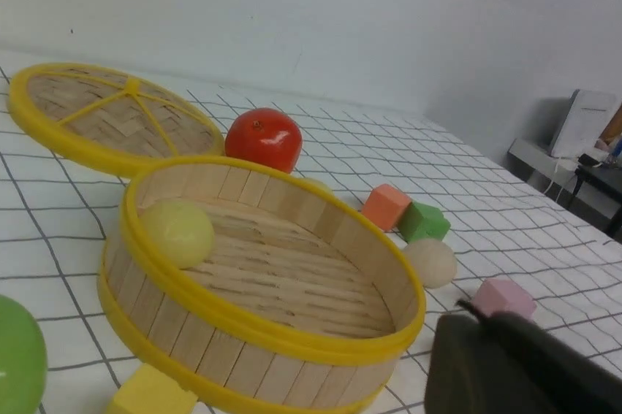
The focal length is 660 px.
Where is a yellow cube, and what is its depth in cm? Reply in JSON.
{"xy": [150, 406], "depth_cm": 32.4}
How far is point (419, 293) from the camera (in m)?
0.454
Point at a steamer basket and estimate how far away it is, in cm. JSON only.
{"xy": [222, 316], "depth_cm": 36.2}
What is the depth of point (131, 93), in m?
0.659
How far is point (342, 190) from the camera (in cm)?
74.3
